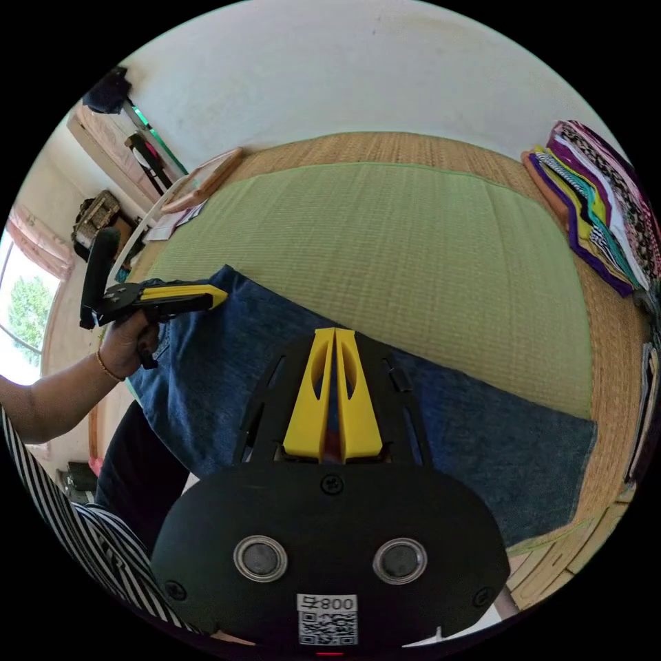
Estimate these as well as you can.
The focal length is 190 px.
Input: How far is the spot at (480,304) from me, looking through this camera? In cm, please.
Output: About 29.9cm.
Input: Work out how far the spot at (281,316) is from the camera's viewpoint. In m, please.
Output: Estimated at 0.383m.
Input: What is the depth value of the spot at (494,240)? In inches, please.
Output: I'd say 12.9in.
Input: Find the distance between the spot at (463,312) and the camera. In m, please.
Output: About 0.305m from the camera.
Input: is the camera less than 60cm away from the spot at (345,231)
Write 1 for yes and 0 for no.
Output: 1
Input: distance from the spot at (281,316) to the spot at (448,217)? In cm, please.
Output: Around 46.5cm.
